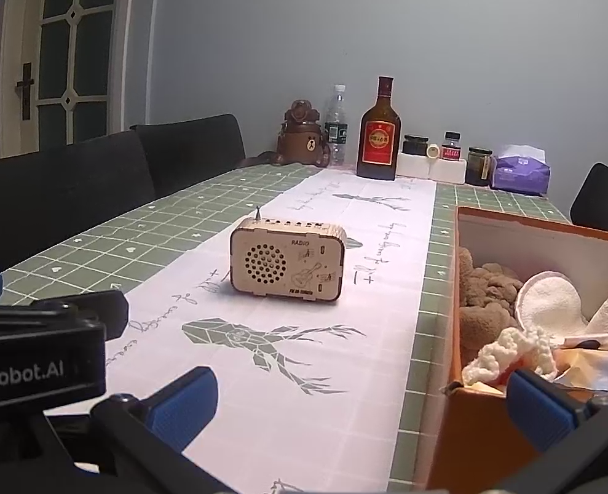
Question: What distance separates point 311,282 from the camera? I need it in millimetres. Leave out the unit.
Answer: 462

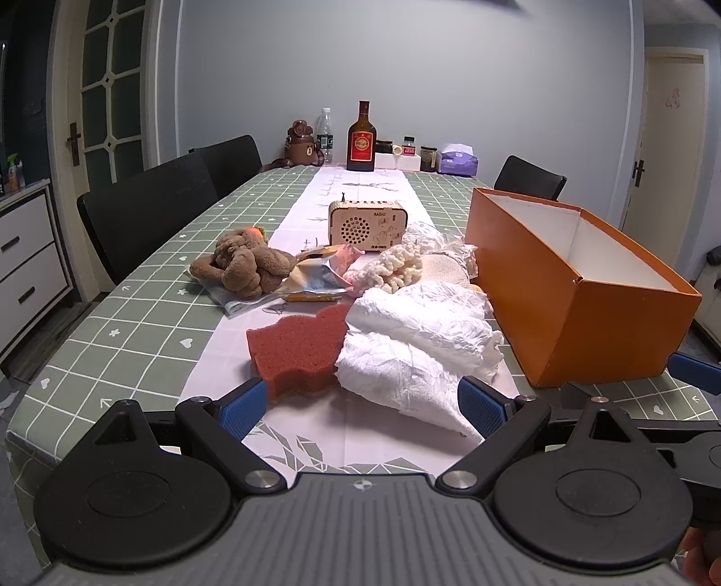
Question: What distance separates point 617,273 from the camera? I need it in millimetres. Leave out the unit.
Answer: 389

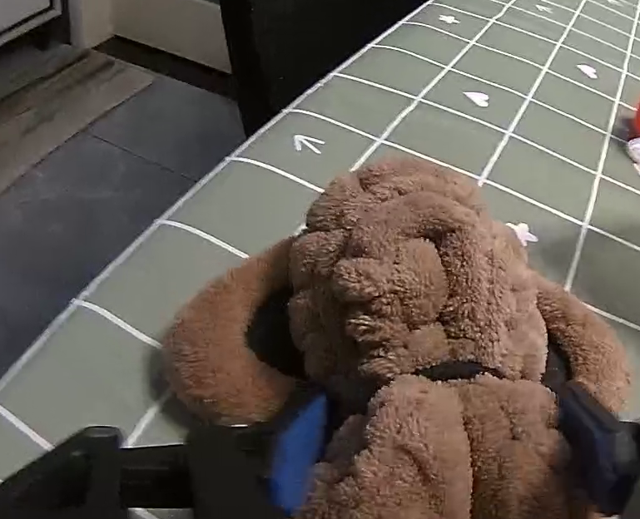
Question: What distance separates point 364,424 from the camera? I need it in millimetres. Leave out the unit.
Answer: 128

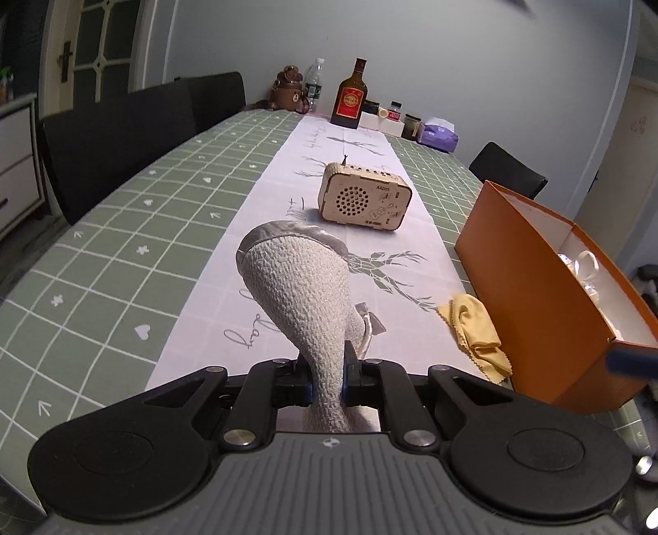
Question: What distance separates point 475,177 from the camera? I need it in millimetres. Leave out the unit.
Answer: 871

